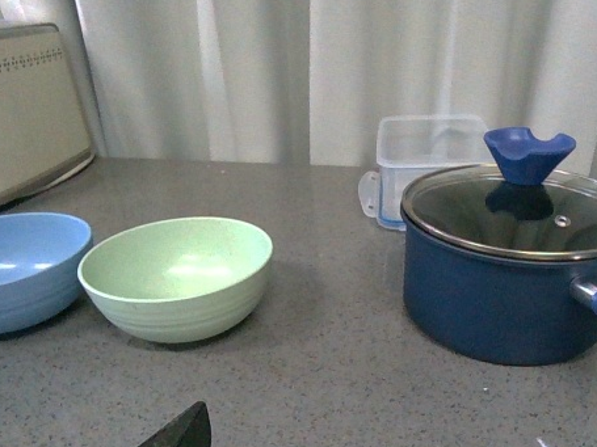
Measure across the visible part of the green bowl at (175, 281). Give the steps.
Actual span ≈ 11.5 cm
Opposite edges: (88, 293), (267, 268)
Span in pixels = √((267 − 88)² + (293 − 268)²) = 181 px
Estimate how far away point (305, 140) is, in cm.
76.1
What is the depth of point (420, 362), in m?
0.36
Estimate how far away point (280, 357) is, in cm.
36.7
